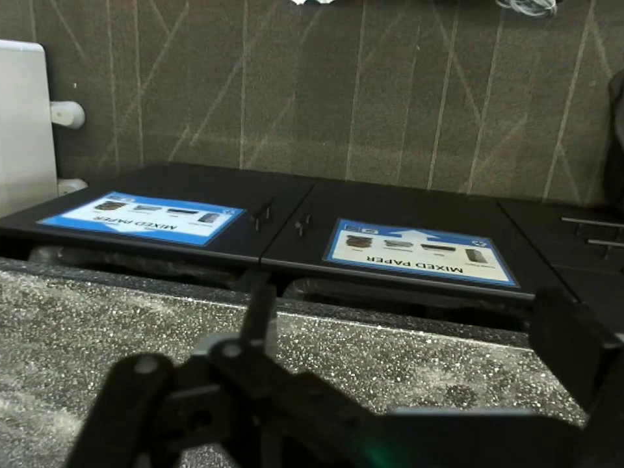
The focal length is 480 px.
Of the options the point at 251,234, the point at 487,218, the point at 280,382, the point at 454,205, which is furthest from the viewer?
the point at 454,205

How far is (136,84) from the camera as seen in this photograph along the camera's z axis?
4.464 ft

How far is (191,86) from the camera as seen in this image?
4.394 feet

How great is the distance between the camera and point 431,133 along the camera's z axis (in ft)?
4.187

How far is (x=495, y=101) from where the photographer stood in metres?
1.228

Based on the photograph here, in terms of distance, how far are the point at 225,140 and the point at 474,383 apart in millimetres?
1041

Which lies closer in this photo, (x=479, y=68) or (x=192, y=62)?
(x=479, y=68)

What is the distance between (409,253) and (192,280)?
361 mm

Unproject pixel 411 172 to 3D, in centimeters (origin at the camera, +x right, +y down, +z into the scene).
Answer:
(27.6, -17.0, 131.6)

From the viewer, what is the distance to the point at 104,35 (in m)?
1.333

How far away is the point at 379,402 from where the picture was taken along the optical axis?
0.551 m

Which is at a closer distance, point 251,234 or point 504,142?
point 251,234

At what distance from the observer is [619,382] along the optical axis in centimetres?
9.6

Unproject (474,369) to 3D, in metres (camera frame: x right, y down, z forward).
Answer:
(0.178, 0.148, 0.519)

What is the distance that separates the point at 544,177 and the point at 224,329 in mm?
1048

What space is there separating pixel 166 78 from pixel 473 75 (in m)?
0.829

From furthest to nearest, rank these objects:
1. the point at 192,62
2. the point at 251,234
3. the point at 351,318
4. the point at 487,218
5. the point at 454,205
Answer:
the point at 192,62 → the point at 454,205 → the point at 487,218 → the point at 251,234 → the point at 351,318

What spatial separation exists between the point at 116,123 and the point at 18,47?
0.291 meters

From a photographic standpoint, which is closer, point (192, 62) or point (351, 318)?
point (351, 318)

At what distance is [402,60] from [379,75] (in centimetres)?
6.9

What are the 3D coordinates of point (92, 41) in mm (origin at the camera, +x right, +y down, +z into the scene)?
(-614, -539, 1345)

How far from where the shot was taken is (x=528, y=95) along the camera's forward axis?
1.211 metres

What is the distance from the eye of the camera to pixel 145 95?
1367 millimetres
